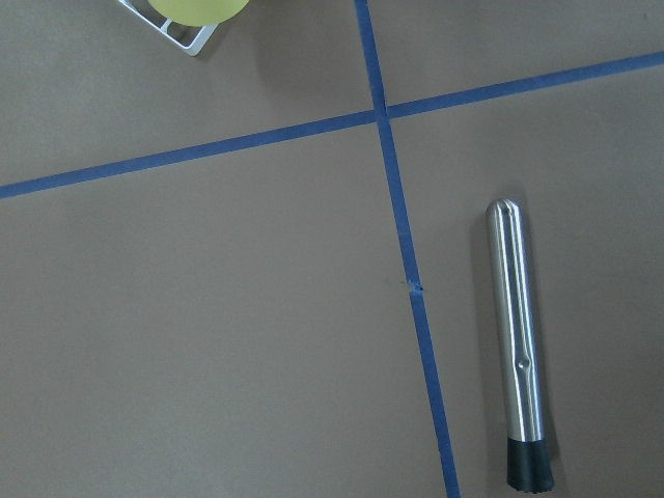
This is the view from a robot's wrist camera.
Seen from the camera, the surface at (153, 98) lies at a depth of 38.1 cm.
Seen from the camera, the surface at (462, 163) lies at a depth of 36.6 cm.
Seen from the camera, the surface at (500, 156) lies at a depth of 36.4 cm.
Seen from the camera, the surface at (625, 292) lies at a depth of 35.9 cm.
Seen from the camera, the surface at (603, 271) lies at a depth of 36.0 cm.
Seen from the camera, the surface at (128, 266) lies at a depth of 38.5 cm.
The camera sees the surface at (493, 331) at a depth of 36.6 cm.
